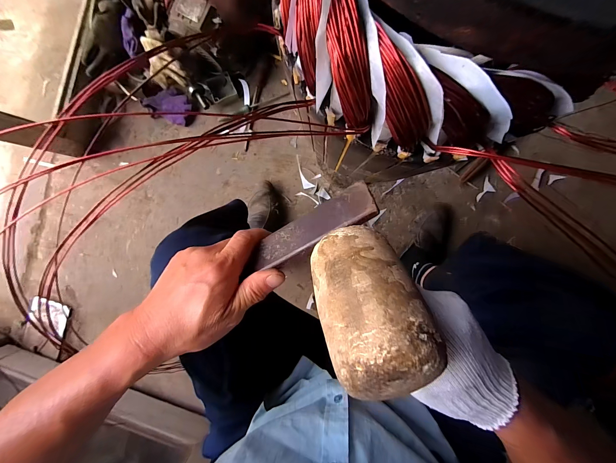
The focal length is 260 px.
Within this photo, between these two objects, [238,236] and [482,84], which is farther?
[238,236]

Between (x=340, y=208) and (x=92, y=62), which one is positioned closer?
(x=340, y=208)

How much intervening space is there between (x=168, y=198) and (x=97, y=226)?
248 millimetres

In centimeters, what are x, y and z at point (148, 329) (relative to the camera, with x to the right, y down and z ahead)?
(-13.1, 8.1, 21.7)

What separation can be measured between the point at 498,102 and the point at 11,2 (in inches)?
53.97

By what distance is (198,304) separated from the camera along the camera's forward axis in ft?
0.707

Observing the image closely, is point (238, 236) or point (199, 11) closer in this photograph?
point (238, 236)

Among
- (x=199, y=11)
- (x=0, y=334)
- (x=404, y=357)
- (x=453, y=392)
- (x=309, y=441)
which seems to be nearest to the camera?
(x=404, y=357)

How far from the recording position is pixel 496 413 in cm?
20.2

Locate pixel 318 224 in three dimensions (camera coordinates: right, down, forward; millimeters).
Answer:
(9, -6, 227)

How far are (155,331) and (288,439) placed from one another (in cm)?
19.7

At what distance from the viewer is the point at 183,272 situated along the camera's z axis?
23.1 centimetres

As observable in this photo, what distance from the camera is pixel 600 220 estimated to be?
811 millimetres

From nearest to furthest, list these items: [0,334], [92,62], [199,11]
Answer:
[199,11] < [92,62] < [0,334]

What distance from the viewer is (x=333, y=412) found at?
0.320m

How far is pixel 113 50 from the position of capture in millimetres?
736

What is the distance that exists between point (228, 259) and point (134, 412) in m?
0.841

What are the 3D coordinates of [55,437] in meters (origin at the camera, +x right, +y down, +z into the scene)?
(-0.207, 0.169, 0.216)

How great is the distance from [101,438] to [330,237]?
3.451 feet

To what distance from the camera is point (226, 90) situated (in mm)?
798

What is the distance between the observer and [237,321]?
232mm

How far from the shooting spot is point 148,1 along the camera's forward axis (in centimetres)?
62.1

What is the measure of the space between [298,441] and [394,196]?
67.1cm
